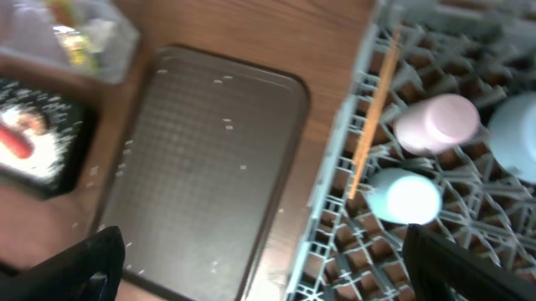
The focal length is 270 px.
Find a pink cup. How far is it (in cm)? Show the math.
Position in the image: (438, 124)
Opposite edges: (398, 141), (474, 107)
Span in pixels = √((474 - 398)² + (141 - 107)²) = 83 px
Real span ≈ 9.8 cm
Depth = focal length · real span / span in pixels = 270 · 9.8 / 83 = 31.9 cm
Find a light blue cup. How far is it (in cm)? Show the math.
Position in the image: (512, 122)
Opposite edges: (512, 98), (512, 174)
Span in pixels = 174 - 98 = 76 px
Real span ≈ 9.6 cm
Depth = focal length · real span / span in pixels = 270 · 9.6 / 76 = 34.1 cm
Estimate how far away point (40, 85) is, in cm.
53.3
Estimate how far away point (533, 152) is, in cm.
30.4
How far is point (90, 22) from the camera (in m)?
0.489
